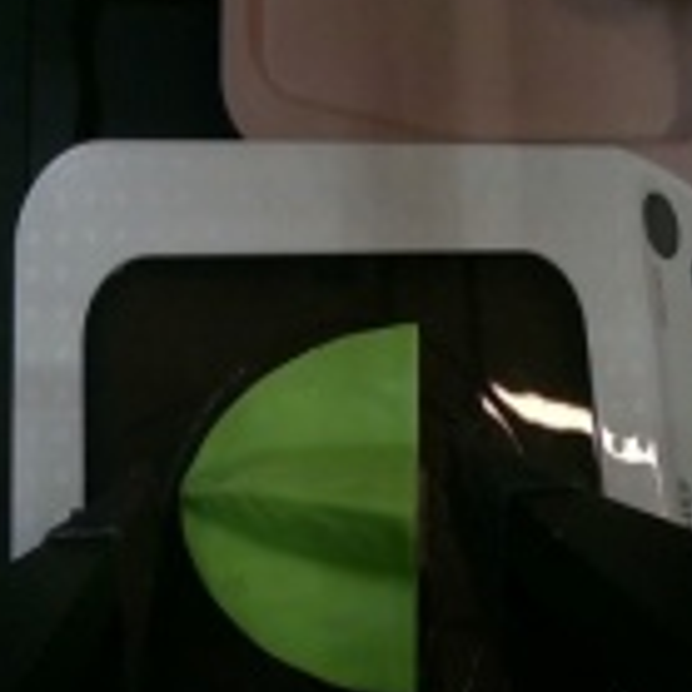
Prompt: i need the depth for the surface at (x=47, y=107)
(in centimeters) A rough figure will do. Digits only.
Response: 18

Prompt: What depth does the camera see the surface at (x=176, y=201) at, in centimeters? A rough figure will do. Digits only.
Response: 16

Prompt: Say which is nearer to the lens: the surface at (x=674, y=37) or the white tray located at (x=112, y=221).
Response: white tray located at (x=112, y=221)

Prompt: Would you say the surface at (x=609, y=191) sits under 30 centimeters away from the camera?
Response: Yes

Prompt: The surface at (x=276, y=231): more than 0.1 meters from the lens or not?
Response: Yes

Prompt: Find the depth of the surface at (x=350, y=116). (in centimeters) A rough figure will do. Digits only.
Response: 20

